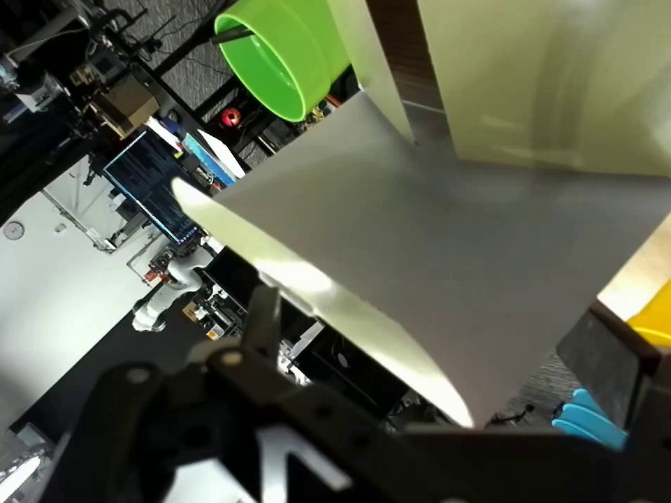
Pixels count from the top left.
1. Which has the lower depth value, point (52,129) or point (110,265)?
(A) point (52,129)
(B) point (110,265)
(A) point (52,129)
2. For this image, determine the depth of point (323,77).
(A) 0.3 metres
(B) 0.7 metres
(C) 1.3 metres
(D) 0.2 metres
(A) 0.3 metres
3. Say the depth of point (26,155).
(A) 4.7 metres
(B) 2.6 metres
(C) 1.5 metres
(A) 4.7 metres
4. Distance from camera to point (109,23): does it exceed 4 metres?
(A) Yes
(B) No
(B) No
5. Does point (263,471) lie beyond 0.05 metres of the camera?
(A) Yes
(B) No
(A) Yes
6. How far away does point (87,211) sit from the point where this was shot?
(A) 6.2 metres
(B) 2.8 metres
(C) 1.3 metres
(A) 6.2 metres
